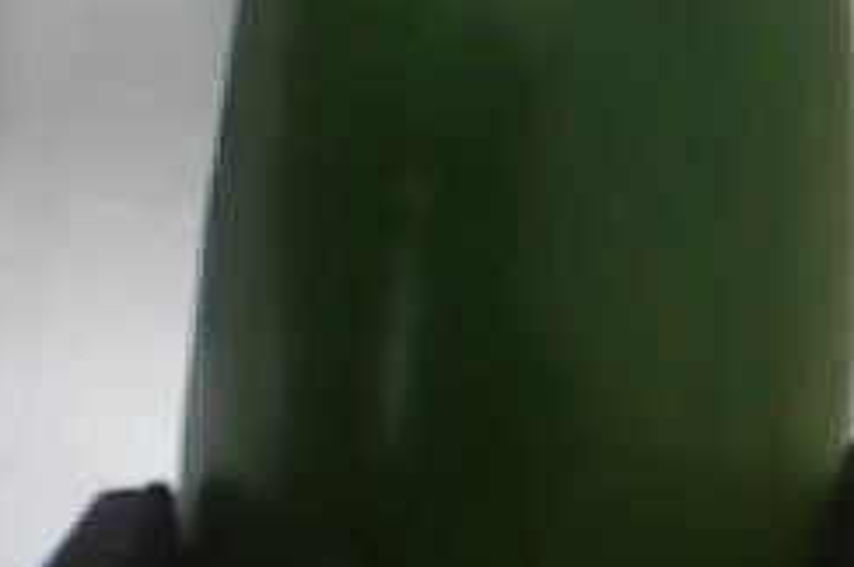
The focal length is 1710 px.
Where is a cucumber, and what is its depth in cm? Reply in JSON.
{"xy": [512, 428], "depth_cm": 9.7}
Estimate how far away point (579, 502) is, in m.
0.098
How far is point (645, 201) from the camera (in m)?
0.099
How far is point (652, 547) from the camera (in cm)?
10.0
